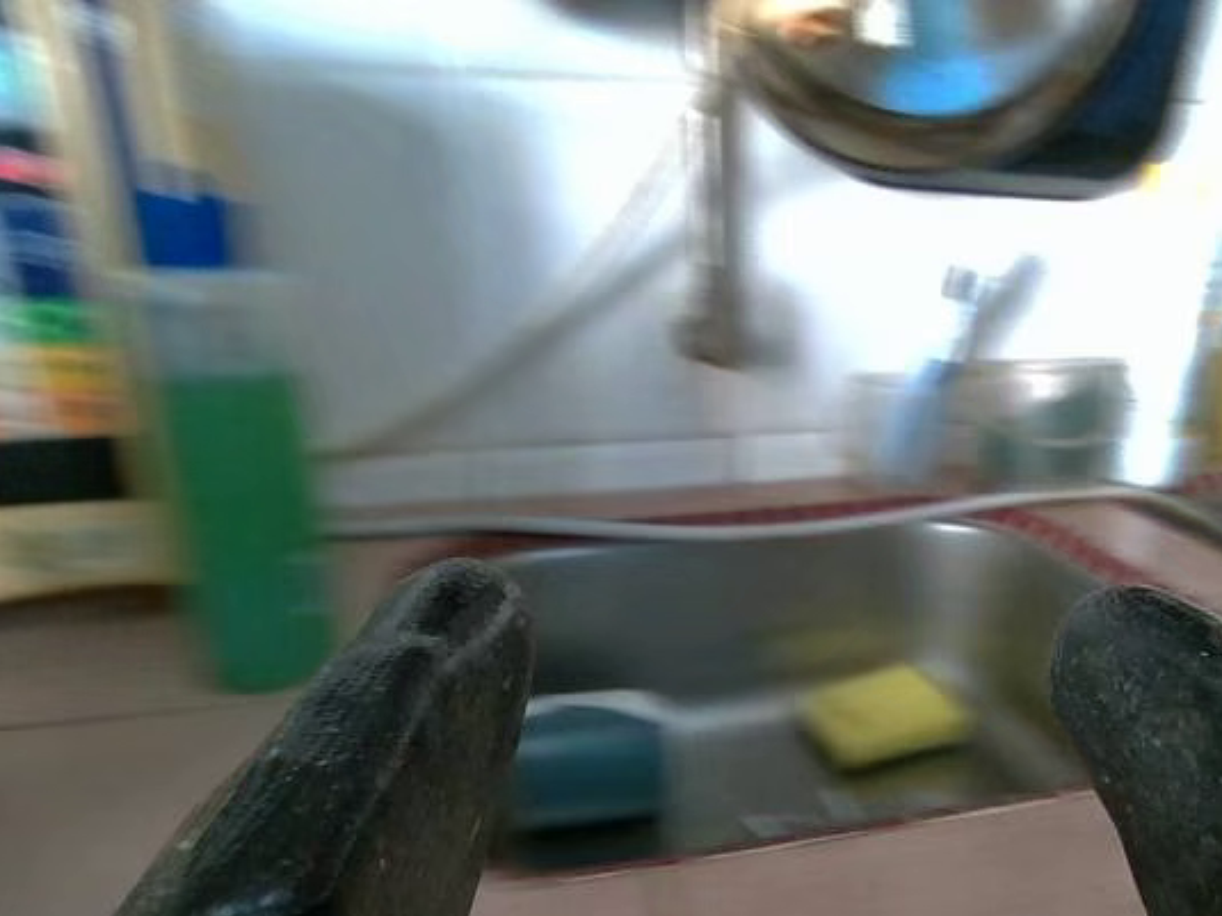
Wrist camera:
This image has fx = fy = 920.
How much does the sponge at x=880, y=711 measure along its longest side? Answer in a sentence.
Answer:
In the real world, the longest dimension of the sponge at x=880, y=711 is about 4.6 inches.
